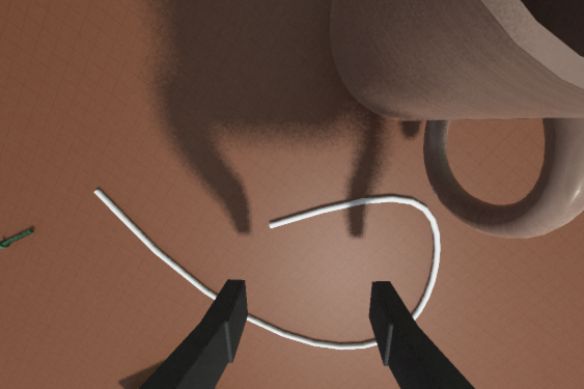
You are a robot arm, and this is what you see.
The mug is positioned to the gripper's right.
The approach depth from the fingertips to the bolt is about 4.5 cm.
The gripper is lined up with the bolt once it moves 20.5 cm left and 0.7 cm up.
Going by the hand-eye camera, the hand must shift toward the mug up.
